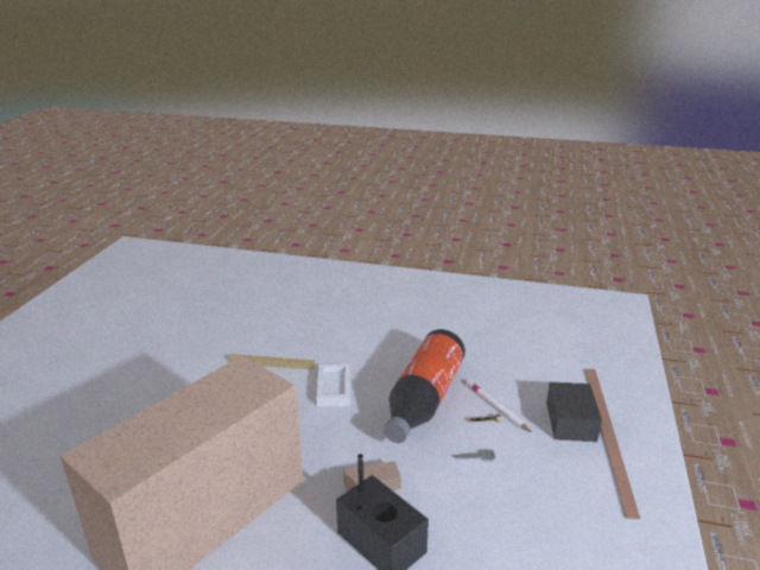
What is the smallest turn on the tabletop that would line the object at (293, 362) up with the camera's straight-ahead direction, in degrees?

82°

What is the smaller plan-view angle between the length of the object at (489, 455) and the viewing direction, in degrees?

88°

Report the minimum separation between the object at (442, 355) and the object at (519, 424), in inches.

0.8 inches

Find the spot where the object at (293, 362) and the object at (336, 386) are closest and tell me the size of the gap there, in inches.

0.5 inches

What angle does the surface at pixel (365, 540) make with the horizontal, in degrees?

90°

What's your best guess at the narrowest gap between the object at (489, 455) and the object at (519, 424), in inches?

2.4 inches

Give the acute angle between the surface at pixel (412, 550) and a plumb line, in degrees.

0°

